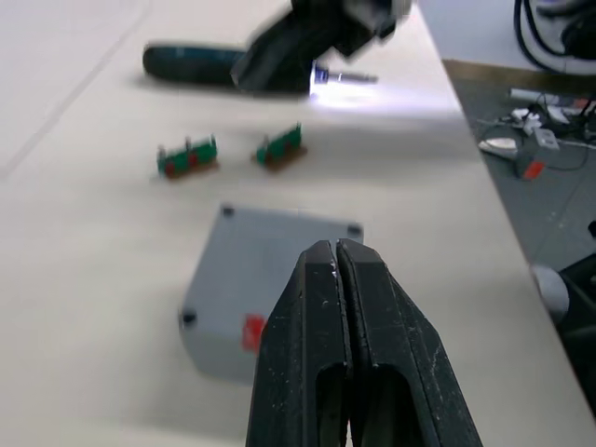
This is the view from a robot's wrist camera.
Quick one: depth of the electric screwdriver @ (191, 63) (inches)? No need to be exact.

14

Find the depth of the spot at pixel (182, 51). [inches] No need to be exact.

14

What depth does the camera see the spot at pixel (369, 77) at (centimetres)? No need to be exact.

41

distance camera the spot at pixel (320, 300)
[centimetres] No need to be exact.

7

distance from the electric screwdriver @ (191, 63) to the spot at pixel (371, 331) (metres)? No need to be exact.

0.36

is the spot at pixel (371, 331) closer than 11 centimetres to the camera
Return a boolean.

True

